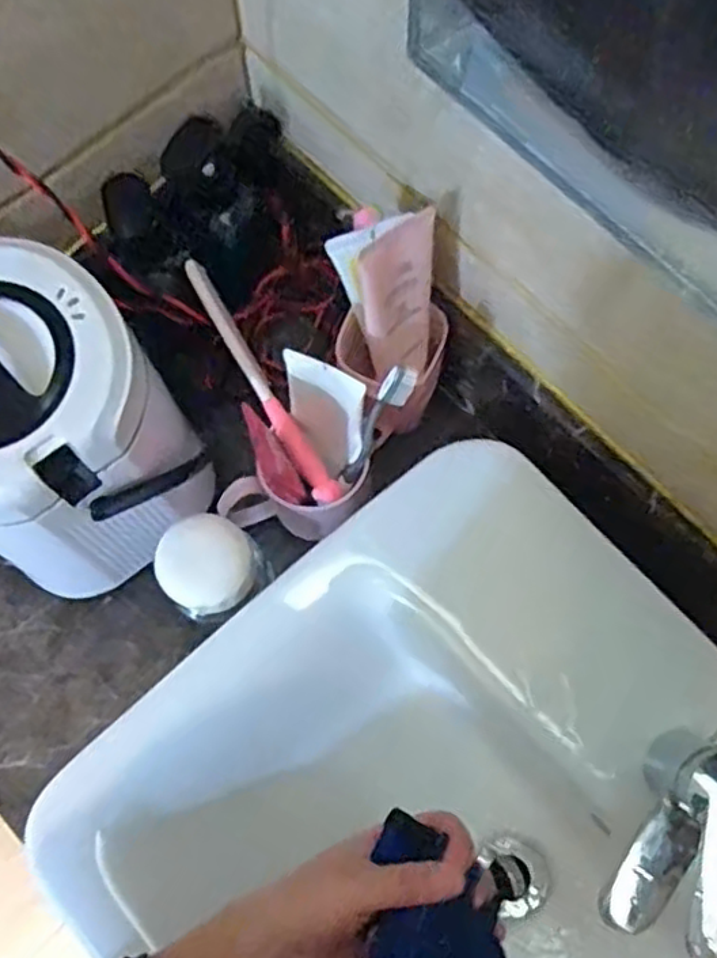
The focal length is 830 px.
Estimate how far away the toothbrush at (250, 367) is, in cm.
60.9
